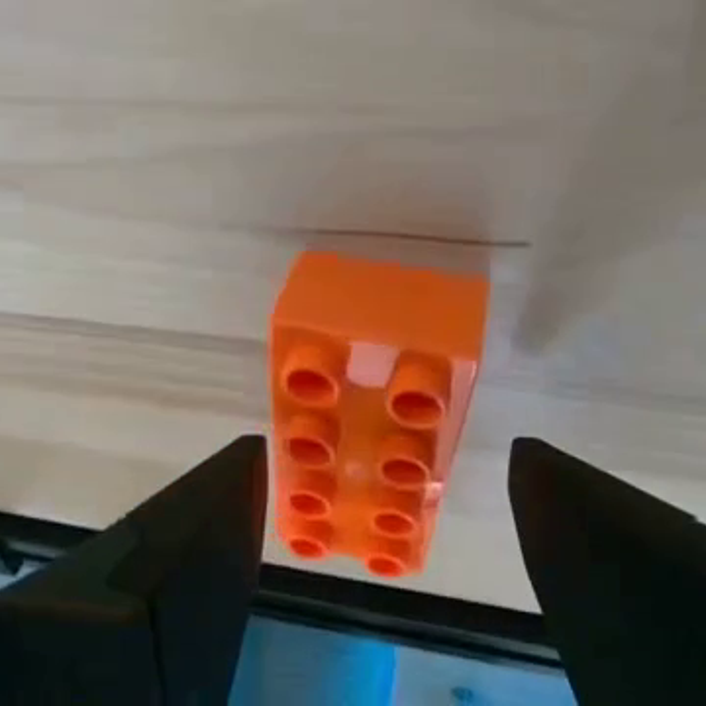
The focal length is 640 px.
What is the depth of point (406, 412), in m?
0.096
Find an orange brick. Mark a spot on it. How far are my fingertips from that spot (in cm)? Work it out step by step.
Where the fingertips would meet: at (396, 456), depth ≈ 10.9 cm
Orange brick: at (377, 410), depth ≈ 9.9 cm
Forward = object depth − fingertip depth = 9.9 − 10.9 = -1.0 cm
Right of the fingertips ≈ -0.4 cm
Down from the fingertips ≈ -0.9 cm
Total distance = √(forward² + right² + down²) = √((-1.0)² + (-0.4)² + (-0.9)²) = 1.4 cm
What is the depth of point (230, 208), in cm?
10.6
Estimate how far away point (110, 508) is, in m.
0.191
